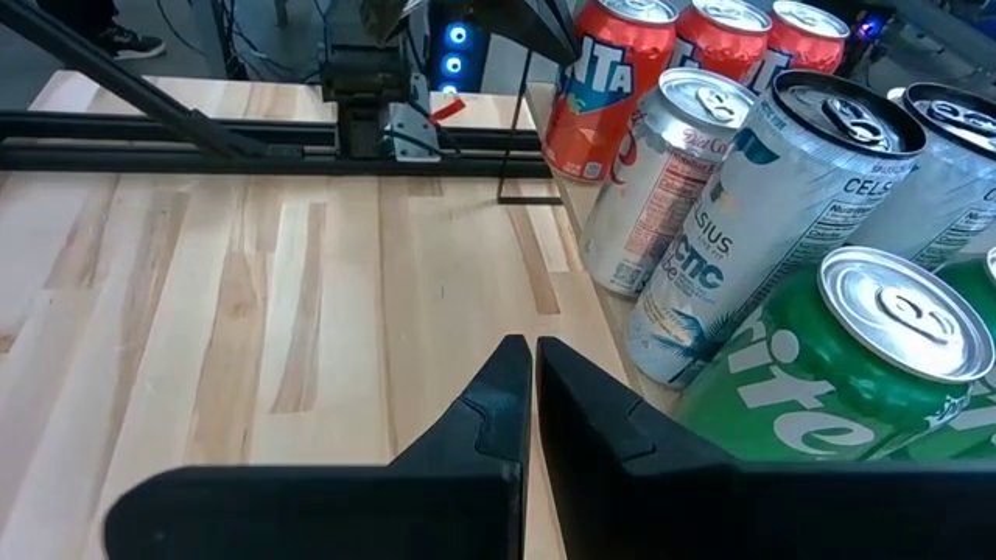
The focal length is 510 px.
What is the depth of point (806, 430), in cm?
16.9
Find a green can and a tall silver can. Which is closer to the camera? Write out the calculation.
Green can: pixel (845, 371), depth: about 15.4 cm
Tall silver can: pixel (693, 109), depth: about 23.2 cm
Compare the depths: 15.4 < 23.2
Answer: green can
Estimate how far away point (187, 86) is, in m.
0.617
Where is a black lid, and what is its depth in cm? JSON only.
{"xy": [842, 111], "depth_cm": 17.6}
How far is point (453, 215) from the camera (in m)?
0.549
